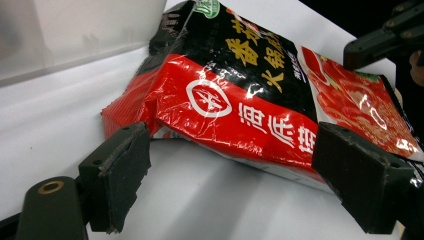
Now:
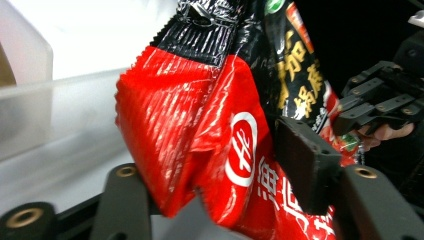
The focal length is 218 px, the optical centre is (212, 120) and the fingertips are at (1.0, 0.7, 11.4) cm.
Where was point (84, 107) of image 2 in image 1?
[83, 32]
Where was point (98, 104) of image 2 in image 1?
[99, 31]
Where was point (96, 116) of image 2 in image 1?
[98, 42]
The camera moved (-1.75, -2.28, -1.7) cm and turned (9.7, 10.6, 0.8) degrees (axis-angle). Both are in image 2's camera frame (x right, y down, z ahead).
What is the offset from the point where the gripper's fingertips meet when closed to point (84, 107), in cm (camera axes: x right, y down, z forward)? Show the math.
Same point in image 1: (83, 32)
Lens distortion: small
Without the rotation = (83, 32) rotated by (-9.7, -10.6, -0.8) degrees = (30, 66)
Disparity in x = 30 - 84 = -54 px
Pixels from centre = 30 - 212 = -182 px
Depth = (focal length · move right - pixels from centre · move ahead) / disparity = (218 · (-1.75) - (-182) · (-1.7)) / (-54) = (-381.5 - 309.4) / (-54) = -690.9 / (-54) = 12.8 cm
Right of the camera = (x - centre x) · depth / focal length = (84 - 212) · 12.8 / 218 = -7.5 cm
Down from the camera = (y - centre y) · depth / focal length = (107 - 120) · 12.8 / 218 = -0.8 cm
From the fingertips = (right, down, depth) - fingertips = (-7.5, -0.8, 12.8) - (1.0, 0.7, 11.4) = (-8.5, -1.5, 1.4) cm
If I closed now, would that point be between the fingertips? no
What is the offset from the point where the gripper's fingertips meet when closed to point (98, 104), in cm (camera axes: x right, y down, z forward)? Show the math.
Same point in image 1: (99, 31)
Lens distortion: small
Without the rotation = (99, 31) rotated by (-9.7, -10.6, -0.8) degrees = (49, 66)
Disparity in x = 49 - 98 = -49 px
Pixels from centre = 49 - 212 = -163 px
Depth = (focal length · move right - pixels from centre · move ahead) / disparity = (218 · (-1.75) - (-163) · (-1.7)) / (-49) = (-381.5 - 277.1) / (-49) = -658.6 / (-49) = 13.4 cm
Right of the camera = (x - centre x) · depth / focal length = (98 - 212) · 13.4 / 218 = -7.0 cm
Down from the camera = (y - centre y) · depth / focal length = (104 - 120) · 13.4 / 218 = -1.0 cm
From the fingertips = (right, down, depth) - fingertips = (-7.0, -1.0, 13.4) - (1.0, 0.7, 11.4) = (-8.0, -1.7, 2.0) cm
If I closed now, would that point be between the fingertips? no
